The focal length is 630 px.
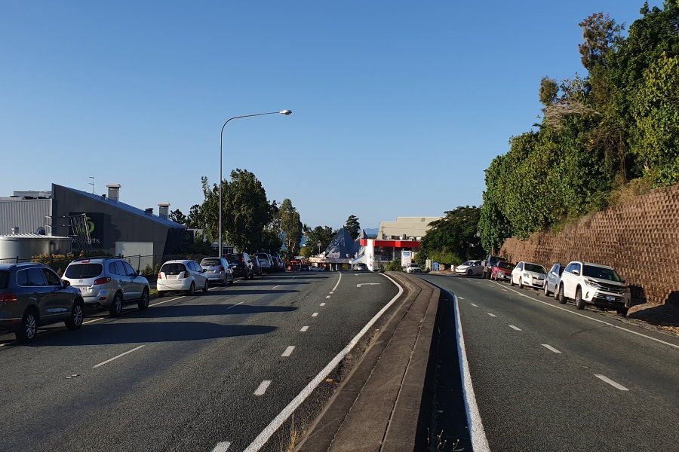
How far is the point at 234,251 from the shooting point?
7450 cm

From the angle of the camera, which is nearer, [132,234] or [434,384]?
[434,384]

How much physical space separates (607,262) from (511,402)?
27365 mm

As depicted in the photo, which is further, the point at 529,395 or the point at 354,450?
the point at 529,395

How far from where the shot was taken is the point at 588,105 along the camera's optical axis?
3975 centimetres

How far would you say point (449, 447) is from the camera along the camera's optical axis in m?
6.26

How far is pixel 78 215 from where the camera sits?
55281mm

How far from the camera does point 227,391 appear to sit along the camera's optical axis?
28.5ft

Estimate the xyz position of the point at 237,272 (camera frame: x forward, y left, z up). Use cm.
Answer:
(4197, 685, -311)

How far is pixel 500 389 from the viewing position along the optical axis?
8.94 m

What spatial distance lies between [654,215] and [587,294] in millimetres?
6271

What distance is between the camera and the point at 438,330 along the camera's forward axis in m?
15.3

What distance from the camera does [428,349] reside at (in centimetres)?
1114

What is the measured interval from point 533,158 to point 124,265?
36.0m

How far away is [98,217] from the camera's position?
5631 cm

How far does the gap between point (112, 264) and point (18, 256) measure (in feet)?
73.4

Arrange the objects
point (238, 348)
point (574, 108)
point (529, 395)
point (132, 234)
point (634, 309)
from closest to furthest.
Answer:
point (529, 395), point (238, 348), point (634, 309), point (574, 108), point (132, 234)

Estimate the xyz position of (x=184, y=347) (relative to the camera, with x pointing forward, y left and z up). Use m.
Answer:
(12.62, 3.12, -2.45)

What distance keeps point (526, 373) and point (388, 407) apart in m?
3.80

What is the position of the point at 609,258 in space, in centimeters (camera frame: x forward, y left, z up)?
(3250, -1403, -166)

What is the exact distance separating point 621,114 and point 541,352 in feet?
77.6

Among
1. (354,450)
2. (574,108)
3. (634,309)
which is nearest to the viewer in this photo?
(354,450)
